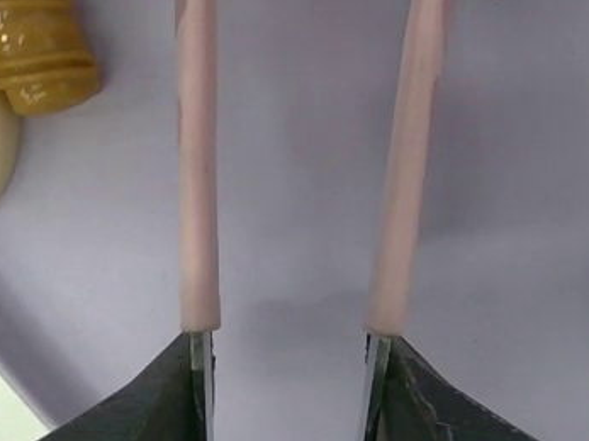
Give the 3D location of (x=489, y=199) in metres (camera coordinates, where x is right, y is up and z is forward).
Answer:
(0.045, 0.005, 0.169)

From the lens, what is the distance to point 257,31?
6.23 inches

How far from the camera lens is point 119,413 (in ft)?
0.31

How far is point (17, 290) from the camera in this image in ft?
0.56

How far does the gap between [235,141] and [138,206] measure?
26mm

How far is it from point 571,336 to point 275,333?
7.2cm

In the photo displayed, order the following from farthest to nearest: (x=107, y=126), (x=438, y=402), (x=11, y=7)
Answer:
(x=107, y=126), (x=11, y=7), (x=438, y=402)

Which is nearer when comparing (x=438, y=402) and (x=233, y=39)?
(x=438, y=402)

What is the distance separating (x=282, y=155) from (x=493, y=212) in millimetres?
50

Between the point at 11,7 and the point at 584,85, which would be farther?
the point at 584,85

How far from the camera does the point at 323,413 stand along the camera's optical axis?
7.10 inches

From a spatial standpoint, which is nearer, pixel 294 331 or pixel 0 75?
pixel 0 75

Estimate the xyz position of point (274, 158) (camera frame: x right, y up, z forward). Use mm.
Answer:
(-5, 14, 165)

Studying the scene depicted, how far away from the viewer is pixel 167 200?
0.17 metres

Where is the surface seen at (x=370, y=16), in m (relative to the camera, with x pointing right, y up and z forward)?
(0.016, 0.043, 0.158)

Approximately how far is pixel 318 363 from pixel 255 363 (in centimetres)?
1.5

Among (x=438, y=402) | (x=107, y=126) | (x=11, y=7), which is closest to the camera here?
(x=438, y=402)

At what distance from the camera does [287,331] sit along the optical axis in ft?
0.57

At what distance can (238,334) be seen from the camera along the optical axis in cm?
17.5

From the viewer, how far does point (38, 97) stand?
0.484ft

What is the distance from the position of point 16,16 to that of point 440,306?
0.11m

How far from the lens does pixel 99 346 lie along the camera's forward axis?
17.4 cm

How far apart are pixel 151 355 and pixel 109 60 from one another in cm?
6.9
